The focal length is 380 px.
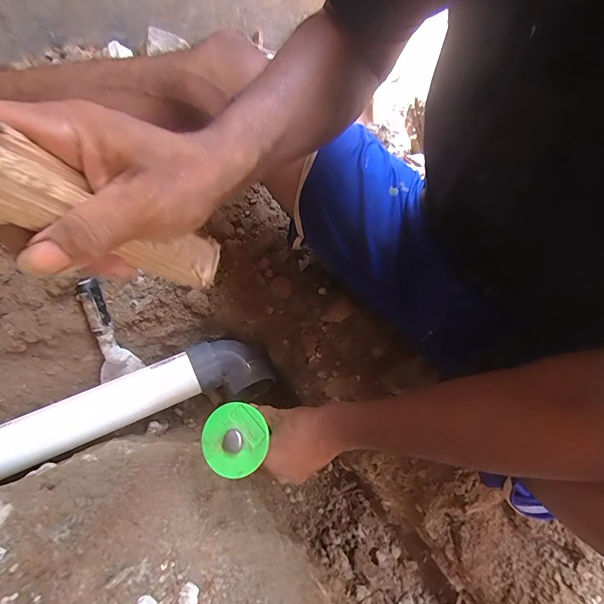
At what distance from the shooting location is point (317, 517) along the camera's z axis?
62.5 cm

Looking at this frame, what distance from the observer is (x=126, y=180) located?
0.188 m

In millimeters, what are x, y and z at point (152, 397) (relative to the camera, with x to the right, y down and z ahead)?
(-243, 155, 617)

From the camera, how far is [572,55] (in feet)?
0.936

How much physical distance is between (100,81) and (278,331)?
43.5cm

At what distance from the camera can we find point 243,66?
48.9 centimetres

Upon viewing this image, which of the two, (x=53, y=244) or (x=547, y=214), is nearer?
(x=53, y=244)

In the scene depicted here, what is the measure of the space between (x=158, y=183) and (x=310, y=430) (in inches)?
12.32

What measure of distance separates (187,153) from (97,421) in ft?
1.761

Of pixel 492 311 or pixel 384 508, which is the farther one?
pixel 384 508

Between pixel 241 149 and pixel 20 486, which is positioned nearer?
pixel 241 149

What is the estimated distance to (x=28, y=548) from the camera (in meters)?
0.402

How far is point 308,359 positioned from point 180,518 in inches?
10.77

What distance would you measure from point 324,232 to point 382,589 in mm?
549

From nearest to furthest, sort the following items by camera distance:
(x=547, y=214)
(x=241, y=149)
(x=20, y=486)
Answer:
(x=241, y=149) < (x=547, y=214) < (x=20, y=486)

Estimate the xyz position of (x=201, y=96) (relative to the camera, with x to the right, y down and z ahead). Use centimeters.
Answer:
(-13.1, -26.8, 49.4)

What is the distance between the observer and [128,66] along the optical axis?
1.650ft

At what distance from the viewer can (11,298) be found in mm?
581

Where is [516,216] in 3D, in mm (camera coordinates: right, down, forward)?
(197, -79, 348)

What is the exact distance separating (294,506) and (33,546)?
1.180 ft

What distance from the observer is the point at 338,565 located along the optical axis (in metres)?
0.581

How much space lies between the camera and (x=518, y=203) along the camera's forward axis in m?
0.344

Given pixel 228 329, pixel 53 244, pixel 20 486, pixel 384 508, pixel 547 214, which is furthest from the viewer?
pixel 228 329
